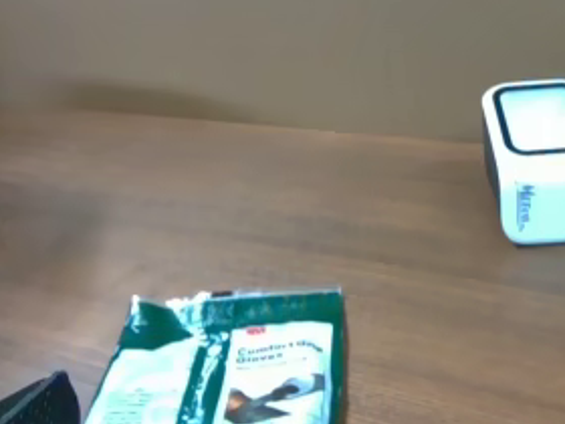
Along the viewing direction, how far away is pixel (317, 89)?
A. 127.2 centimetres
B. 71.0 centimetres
B
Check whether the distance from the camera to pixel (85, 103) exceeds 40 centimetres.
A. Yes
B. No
A
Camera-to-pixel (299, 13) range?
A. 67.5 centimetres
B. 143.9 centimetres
A
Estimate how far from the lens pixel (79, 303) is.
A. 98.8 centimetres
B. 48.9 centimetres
B
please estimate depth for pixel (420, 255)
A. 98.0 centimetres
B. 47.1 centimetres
B
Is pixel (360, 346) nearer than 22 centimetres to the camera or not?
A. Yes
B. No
B
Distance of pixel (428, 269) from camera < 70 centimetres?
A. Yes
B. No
A
